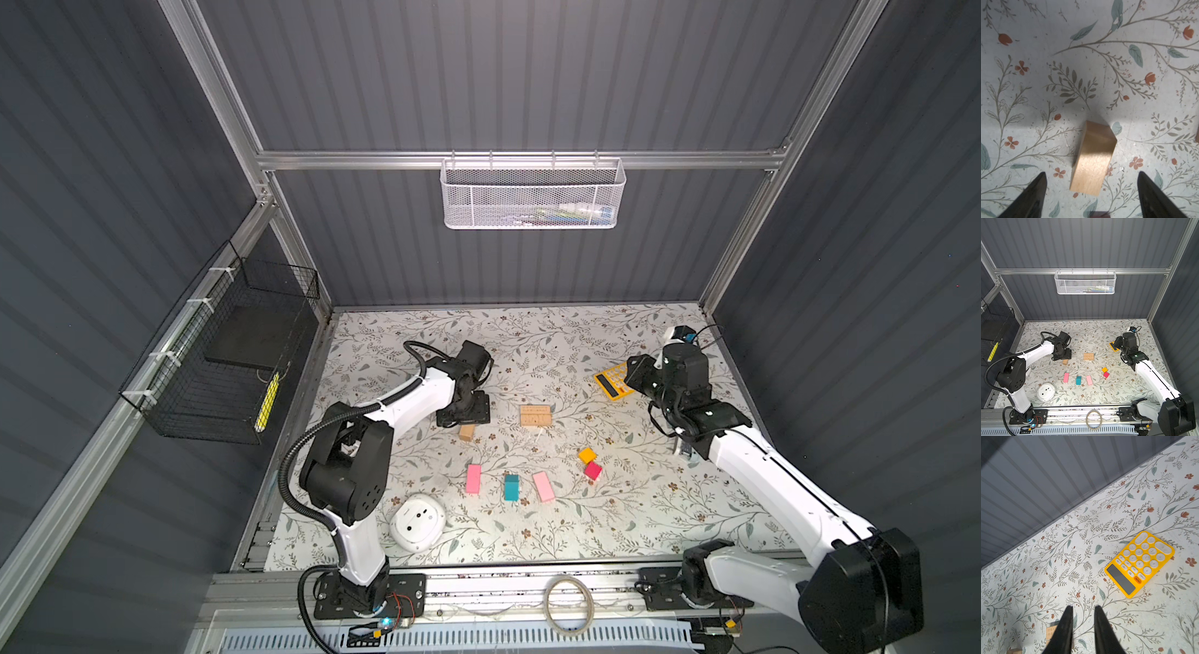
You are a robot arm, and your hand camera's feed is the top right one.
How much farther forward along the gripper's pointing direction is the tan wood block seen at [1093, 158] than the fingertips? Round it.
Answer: 2 cm
